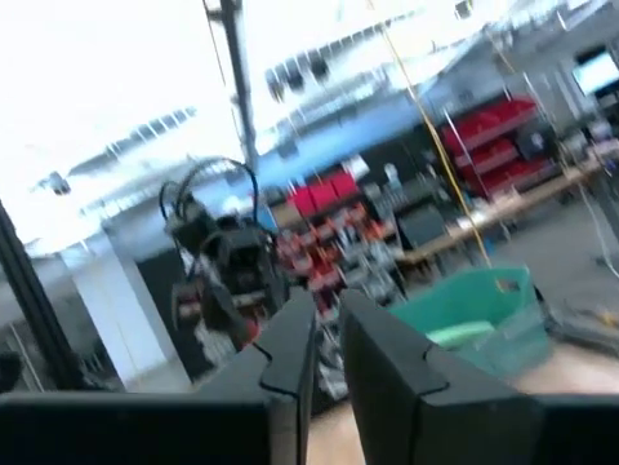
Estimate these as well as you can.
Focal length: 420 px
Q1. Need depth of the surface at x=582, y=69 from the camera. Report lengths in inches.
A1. 155.7 in

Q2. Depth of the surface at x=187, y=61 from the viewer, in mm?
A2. 3174 mm

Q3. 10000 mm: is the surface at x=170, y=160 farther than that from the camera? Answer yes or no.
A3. no

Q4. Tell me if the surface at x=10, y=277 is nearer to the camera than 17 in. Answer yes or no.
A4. no

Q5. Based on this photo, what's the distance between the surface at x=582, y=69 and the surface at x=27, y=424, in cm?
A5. 489.1 cm

